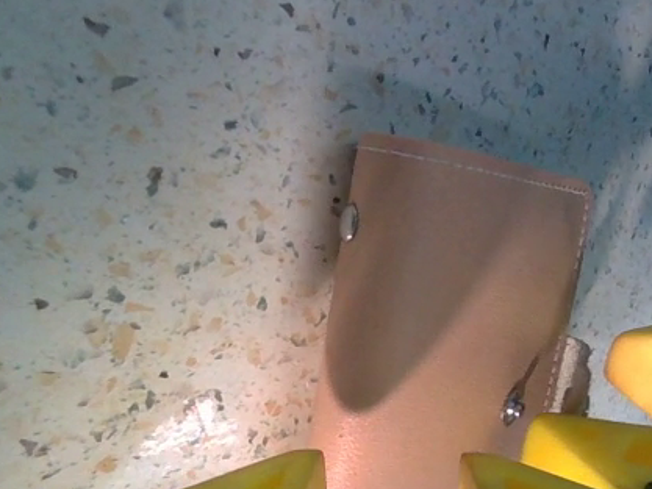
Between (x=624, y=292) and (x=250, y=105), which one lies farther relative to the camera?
(x=624, y=292)

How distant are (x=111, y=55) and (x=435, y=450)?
0.321 ft

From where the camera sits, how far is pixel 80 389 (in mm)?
92

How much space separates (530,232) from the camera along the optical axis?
130mm

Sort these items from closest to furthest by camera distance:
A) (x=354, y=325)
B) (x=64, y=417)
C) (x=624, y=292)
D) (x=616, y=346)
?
(x=64, y=417)
(x=354, y=325)
(x=616, y=346)
(x=624, y=292)

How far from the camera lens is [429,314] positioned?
117 mm

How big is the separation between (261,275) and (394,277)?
0.02 m

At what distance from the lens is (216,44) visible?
9.5 centimetres

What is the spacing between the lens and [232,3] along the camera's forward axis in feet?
0.31

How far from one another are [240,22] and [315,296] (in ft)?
0.16

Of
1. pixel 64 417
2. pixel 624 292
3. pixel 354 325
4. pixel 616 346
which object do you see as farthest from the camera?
pixel 624 292

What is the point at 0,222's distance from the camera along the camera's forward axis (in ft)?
0.27

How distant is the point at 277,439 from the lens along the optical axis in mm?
117

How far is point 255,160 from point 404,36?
40 millimetres

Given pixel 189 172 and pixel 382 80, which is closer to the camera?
pixel 189 172

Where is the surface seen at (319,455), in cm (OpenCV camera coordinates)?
(-0.1, 3.0, 8.7)

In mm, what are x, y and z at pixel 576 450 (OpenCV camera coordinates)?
(45, 37, 105)

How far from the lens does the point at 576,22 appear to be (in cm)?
15.3

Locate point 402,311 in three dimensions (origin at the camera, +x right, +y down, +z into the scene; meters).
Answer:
(0.014, 0.013, 0.113)

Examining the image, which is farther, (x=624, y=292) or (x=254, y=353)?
(x=624, y=292)

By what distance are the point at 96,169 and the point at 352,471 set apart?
0.235 feet

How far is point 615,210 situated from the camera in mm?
186
